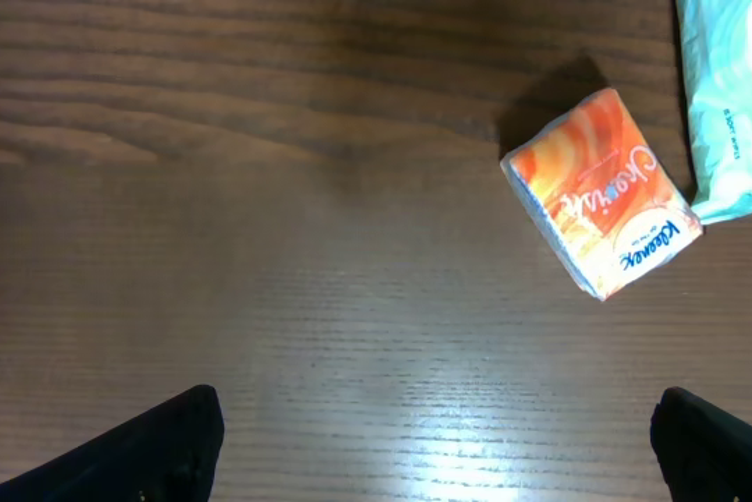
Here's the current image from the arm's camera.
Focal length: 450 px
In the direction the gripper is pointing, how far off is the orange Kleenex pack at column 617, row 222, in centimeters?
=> 9.8 cm
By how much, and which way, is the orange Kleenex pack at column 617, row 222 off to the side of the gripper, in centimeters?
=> right by 7.3 cm
